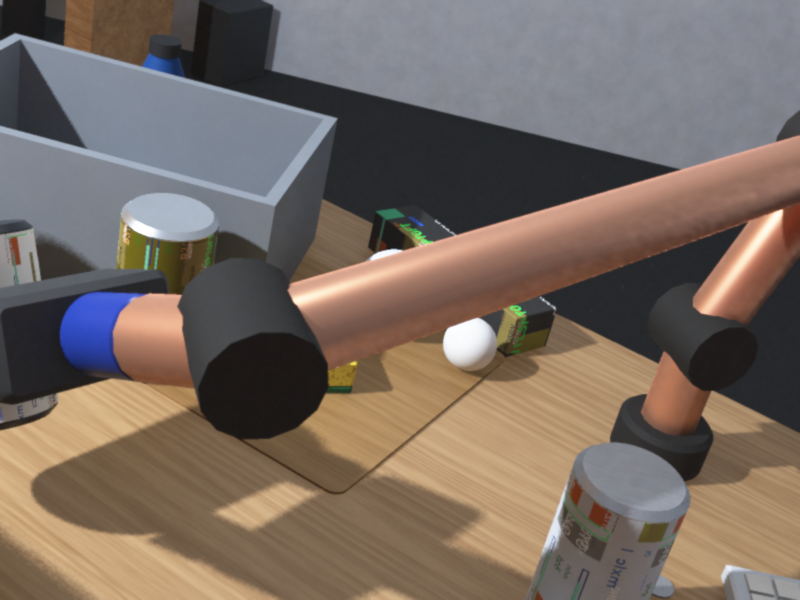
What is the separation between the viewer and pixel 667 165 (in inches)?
151.88

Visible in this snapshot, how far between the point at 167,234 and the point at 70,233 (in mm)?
148

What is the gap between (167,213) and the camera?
76.8cm

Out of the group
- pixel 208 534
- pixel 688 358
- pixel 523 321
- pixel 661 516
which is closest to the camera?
pixel 661 516

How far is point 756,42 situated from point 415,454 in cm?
318.6

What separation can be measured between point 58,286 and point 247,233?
0.941 feet

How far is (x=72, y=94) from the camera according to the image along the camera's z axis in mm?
1014

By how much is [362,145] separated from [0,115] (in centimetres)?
249.1

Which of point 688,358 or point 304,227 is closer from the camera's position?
point 688,358

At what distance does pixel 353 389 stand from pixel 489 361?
11.6 centimetres

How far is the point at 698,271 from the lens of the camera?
124.75 inches

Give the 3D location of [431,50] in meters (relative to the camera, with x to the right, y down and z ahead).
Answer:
(0.105, -0.833, 3.770)

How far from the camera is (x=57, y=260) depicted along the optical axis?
0.871 metres

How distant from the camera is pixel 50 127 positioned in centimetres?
103.4

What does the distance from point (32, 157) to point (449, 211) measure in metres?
2.380

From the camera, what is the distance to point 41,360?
1.761 ft

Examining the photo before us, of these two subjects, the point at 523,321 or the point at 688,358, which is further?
the point at 523,321

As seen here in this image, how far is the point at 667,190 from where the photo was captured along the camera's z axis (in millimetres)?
626

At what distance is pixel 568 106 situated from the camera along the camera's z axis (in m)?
3.803

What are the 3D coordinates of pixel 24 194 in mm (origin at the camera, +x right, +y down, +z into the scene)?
(-282, -79, 849)

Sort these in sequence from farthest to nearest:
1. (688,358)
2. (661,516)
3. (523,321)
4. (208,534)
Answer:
(523,321) > (688,358) > (208,534) > (661,516)

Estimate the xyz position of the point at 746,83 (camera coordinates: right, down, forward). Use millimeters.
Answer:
(1133, -708, 3693)

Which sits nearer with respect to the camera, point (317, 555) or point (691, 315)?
point (317, 555)
